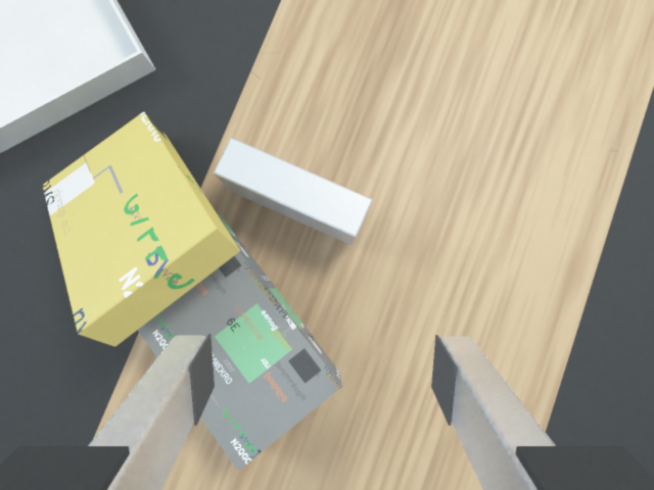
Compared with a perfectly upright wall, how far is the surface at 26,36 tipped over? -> 90°.
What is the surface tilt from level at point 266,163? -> 0°.
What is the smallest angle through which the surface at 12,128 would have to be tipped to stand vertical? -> 1°.
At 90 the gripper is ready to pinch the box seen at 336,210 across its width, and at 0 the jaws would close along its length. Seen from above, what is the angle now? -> 24°.
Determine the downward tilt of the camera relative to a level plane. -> 84°.
